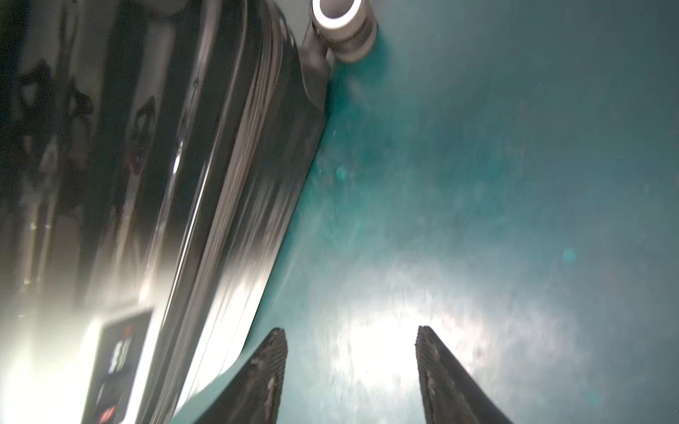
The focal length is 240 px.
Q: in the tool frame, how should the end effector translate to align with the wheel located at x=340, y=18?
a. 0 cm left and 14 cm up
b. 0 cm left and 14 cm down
a
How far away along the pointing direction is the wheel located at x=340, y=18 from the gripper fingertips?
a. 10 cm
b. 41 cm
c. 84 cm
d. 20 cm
d
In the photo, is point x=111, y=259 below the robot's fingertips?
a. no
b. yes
a
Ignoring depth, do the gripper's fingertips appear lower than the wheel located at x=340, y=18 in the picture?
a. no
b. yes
b
